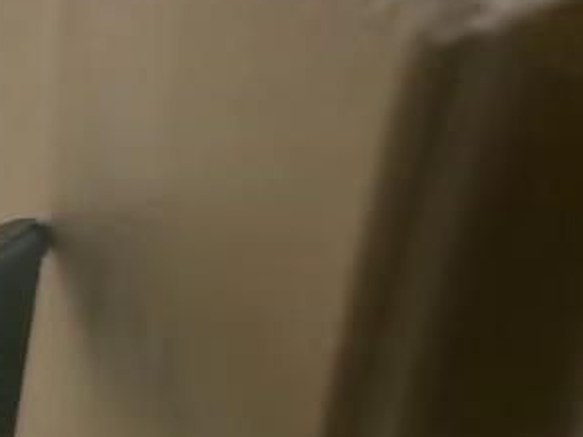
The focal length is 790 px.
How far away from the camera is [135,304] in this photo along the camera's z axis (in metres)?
0.085

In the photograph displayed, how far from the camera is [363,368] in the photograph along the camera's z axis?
0.063 metres

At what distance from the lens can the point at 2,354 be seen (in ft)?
0.254

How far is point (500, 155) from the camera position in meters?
0.062

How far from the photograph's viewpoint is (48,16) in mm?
93

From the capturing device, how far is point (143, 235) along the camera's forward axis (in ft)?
0.268

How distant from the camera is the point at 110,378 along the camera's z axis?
0.092 metres

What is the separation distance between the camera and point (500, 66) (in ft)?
0.191

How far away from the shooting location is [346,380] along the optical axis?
63 millimetres
